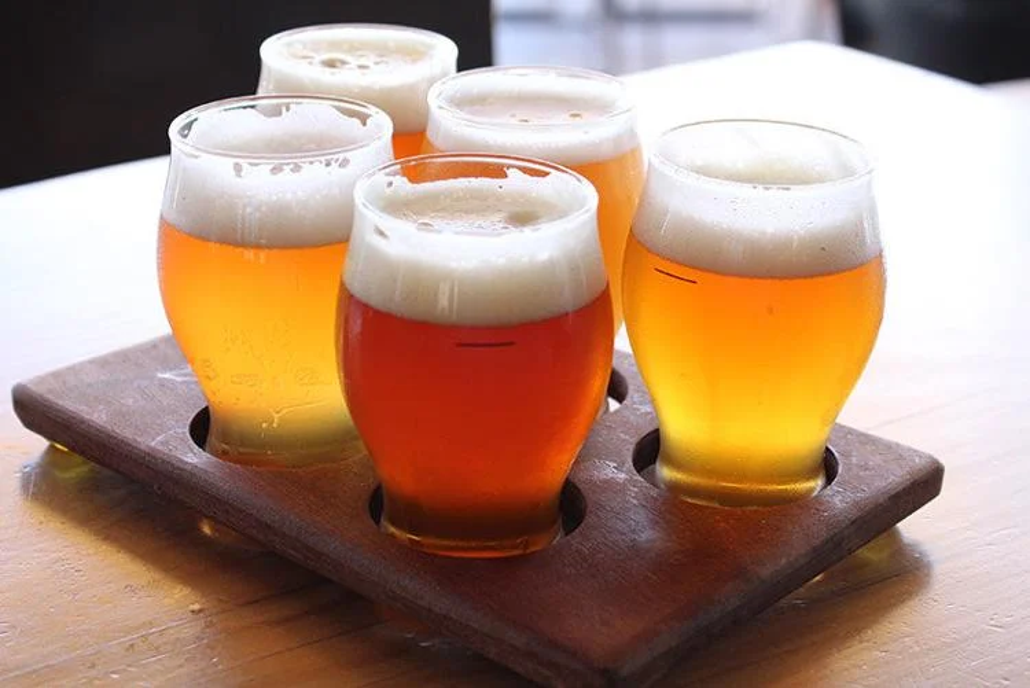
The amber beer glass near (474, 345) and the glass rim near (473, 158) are 0.067 metres apart.
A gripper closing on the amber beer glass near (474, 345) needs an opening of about 0.070 metres.
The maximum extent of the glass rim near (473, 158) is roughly 0.060 metres.
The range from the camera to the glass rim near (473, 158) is 0.659 metres.
